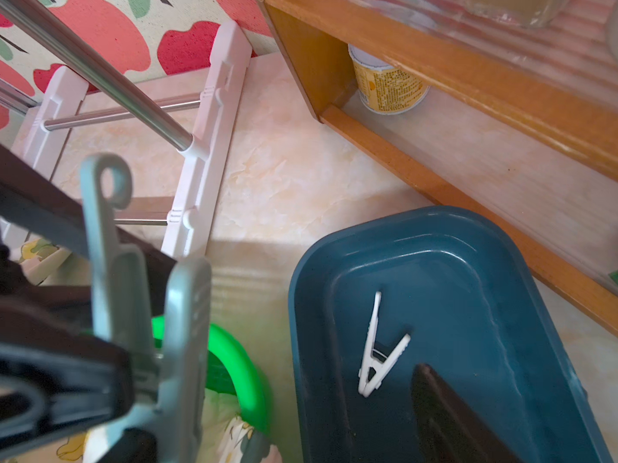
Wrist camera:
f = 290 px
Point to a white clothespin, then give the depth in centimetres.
375,348, 26.2 centimetres
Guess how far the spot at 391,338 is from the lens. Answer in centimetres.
26.1 centimetres.
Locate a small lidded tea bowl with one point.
Small lidded tea bowl not visible.
